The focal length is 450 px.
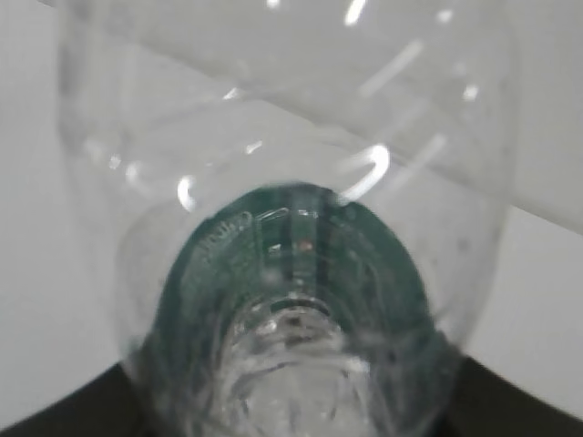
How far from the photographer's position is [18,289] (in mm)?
297

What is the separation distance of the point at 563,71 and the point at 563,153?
0.089 meters

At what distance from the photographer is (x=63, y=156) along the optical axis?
0.384m

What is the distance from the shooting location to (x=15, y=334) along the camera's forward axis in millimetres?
277

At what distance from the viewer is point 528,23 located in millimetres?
396

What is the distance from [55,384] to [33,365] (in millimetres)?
18

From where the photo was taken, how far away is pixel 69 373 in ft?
0.883

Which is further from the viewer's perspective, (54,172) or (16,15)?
(16,15)

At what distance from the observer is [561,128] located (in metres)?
0.444

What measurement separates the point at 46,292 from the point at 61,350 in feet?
0.145

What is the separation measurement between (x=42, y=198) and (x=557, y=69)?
45.7 centimetres

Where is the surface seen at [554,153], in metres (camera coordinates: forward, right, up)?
(0.462, 0.267, 0.050)

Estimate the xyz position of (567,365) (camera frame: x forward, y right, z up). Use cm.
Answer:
(36.8, 22.4, -13.4)

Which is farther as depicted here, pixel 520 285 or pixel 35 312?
pixel 520 285

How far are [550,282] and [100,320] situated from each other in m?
0.398

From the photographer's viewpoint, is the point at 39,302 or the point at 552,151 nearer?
the point at 39,302

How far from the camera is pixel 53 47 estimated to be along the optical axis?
48.4cm

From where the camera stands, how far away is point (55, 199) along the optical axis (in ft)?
1.159

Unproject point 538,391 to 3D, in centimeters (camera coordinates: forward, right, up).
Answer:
(34.4, 18.7, -14.5)

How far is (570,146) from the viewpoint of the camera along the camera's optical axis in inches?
17.80

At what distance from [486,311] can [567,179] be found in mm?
191
